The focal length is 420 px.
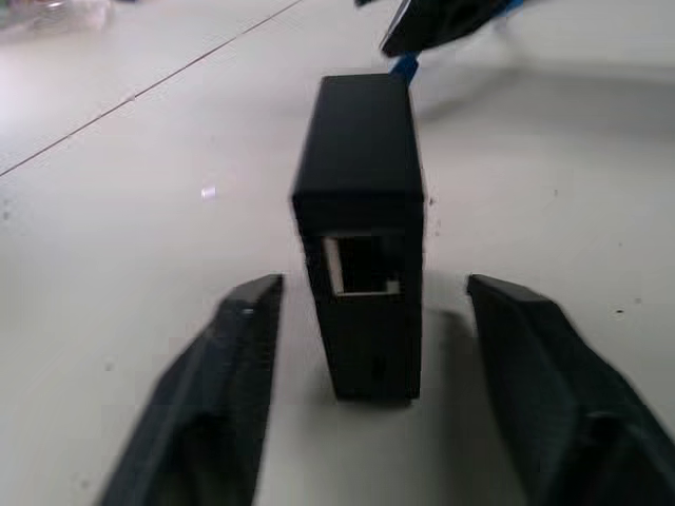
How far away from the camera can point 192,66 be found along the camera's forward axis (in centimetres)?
25.6

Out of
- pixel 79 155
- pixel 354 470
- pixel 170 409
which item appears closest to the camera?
pixel 170 409

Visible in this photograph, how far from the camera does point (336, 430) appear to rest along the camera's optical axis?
91mm

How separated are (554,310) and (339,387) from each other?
0.046 m

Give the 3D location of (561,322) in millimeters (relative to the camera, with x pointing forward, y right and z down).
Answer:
(72, 39, 11)

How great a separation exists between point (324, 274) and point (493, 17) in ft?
0.463

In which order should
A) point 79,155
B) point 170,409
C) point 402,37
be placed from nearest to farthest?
point 170,409
point 402,37
point 79,155

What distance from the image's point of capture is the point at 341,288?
0.260 feet

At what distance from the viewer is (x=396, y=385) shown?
0.090m

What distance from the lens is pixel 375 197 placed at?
0.067 metres

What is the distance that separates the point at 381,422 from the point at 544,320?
1.63 inches

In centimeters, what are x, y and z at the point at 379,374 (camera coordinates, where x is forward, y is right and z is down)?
(8.8, 0.9, 2.5)

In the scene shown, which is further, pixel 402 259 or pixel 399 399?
pixel 399 399

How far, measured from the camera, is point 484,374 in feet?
0.312

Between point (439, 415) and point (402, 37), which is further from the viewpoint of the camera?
point (402, 37)

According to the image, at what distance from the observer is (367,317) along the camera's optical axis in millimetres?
79

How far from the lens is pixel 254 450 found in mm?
73

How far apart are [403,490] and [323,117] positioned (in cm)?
7.8

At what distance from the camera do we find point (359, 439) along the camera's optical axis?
0.293ft

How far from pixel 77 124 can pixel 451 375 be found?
0.735 feet

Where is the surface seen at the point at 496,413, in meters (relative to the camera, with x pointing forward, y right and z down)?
(0.085, 0.033, 0.032)

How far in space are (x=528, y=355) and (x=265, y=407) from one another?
0.167ft

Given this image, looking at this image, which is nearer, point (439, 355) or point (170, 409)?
point (170, 409)
